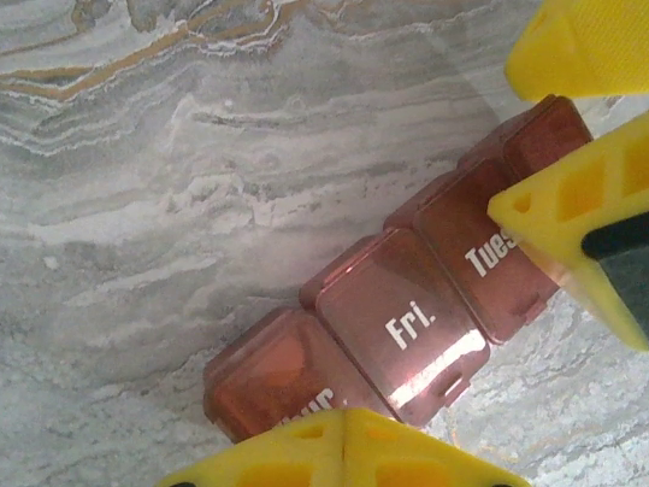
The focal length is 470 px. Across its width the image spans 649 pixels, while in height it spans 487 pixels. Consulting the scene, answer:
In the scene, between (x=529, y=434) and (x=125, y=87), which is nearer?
(x=125, y=87)

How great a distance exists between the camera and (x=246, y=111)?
11.6cm

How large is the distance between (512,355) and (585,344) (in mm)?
29

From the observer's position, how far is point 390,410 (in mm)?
100

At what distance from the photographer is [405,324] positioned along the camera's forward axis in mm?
102

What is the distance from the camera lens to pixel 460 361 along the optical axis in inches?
4.17

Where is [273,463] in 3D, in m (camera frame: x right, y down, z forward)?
(-0.007, 0.032, 0.068)

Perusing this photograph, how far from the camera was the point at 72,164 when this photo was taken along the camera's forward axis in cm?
10.4

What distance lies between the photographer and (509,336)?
0.110m

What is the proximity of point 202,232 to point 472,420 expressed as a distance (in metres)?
0.090

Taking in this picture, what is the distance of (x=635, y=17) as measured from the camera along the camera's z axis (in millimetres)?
109

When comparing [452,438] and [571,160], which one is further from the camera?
[452,438]

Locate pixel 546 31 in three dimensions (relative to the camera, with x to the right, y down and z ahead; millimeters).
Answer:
(56, -54, 120)

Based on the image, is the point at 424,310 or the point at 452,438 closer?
the point at 424,310

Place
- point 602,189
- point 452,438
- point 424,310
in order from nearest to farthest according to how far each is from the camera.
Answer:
point 602,189, point 424,310, point 452,438

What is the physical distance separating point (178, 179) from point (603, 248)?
0.088m

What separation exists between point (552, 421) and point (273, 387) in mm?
96

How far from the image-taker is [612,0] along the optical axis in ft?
0.353

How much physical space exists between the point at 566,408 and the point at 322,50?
5.02 inches

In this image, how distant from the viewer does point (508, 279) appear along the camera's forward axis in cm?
11.0

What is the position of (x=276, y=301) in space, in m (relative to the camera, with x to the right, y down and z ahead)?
(-0.012, 0.014, 0.116)

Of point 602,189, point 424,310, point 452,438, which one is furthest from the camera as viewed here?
point 452,438

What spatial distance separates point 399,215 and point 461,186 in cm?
1.6
